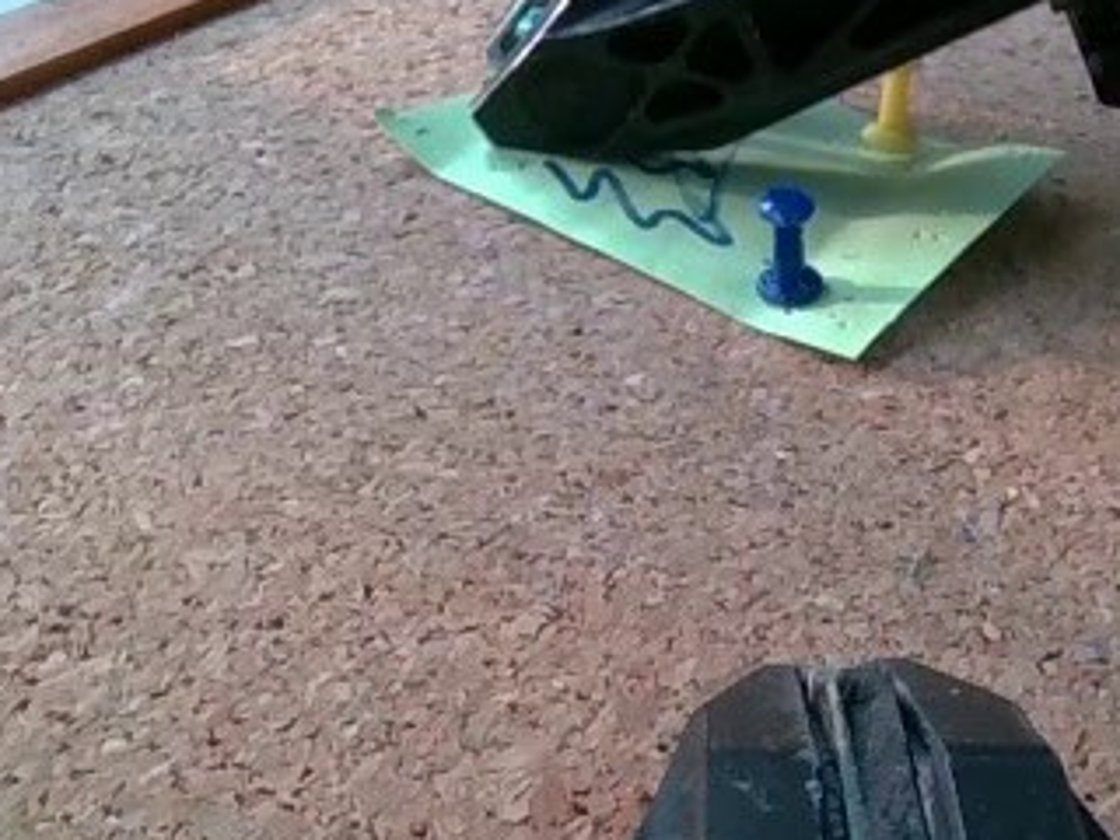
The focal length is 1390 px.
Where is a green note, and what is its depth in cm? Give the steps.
Pixel: (677, 215)
Opposite edges: (384, 123), (957, 256)
Apparent size = sqrt((957 - 384)**2 + (256 - 123)**2) = 588 px
Actual size ~ 7.9 cm
Depth = focal length * actual size / apparent size = 1390 * 7.9 / 588 = 18.7 cm
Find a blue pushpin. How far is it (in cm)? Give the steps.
Pixel: (792, 285)
Opposite edges: (791, 187), (791, 306)
Apparent size = 306 - 187 = 119 px
Actual size ~ 1.3 cm
Depth = focal length * actual size / apparent size = 1390 * 1.3 / 119 = 15.2 cm
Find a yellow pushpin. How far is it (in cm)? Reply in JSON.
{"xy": [894, 134], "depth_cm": 18.6}
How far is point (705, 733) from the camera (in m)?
0.088
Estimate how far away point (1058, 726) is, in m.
0.118
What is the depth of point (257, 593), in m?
0.124
